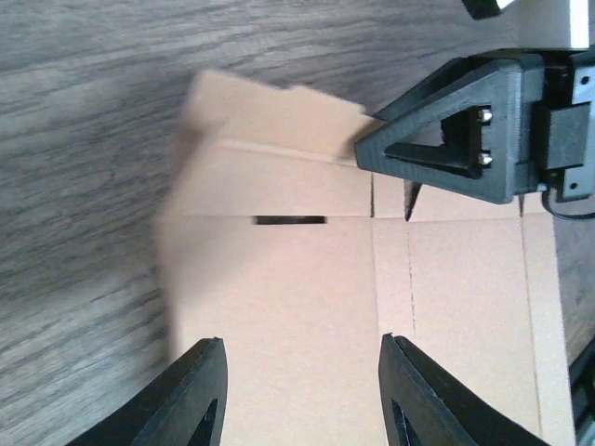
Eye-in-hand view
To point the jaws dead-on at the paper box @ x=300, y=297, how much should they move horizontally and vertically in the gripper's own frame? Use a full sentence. Aligning the claw with the paper box @ x=300, y=297 in gripper coordinates takes 0.1 centimeters to the left and 5.2 centimeters down.
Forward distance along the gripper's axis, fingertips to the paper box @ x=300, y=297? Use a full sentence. Counting only the direction the gripper points, the paper box @ x=300, y=297 is ahead of the jaw tips by 9.9 centimeters.
